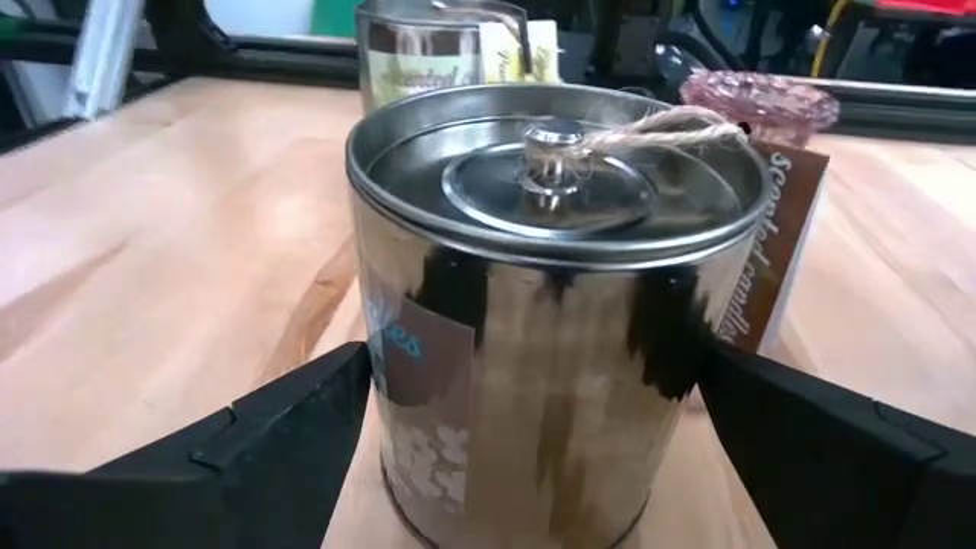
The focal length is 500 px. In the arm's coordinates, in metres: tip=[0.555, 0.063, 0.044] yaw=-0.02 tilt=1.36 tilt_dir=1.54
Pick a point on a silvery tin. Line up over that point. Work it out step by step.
Silvery tin: at (557, 307)
Where the gripper would land: (546, 360)
Offset right in the image ~ -0.003 m
Offset up in the image ~ -0.026 m (as if seen from straight overhead; perspective puts the point's pixel above the landing spot)
Image right, in the arm's axes = (cos(yaw), sin(yaw)) = (cos(-0.02), sin(-0.02)) = (1.000, -0.020)
Image up, in the arm's axes = (-sin(yaw), cos(yaw)) = (0.020, 1.000)
Move = offset right * image right + offset up * image up = -0.003 * (1.000, -0.020) + (-0.026) * (0.020, 1.000) = (-0.004, -0.026) m
Target = tip + move = (0.555, 0.063) + (-0.004, -0.026) = (0.551, 0.037) m
Distance to move = sqrt((-0.004)**2 + (-0.026)**2) = 0.026 m
Lined up before the move (within 0.02 m)? 0.026 >= 0.02, so no
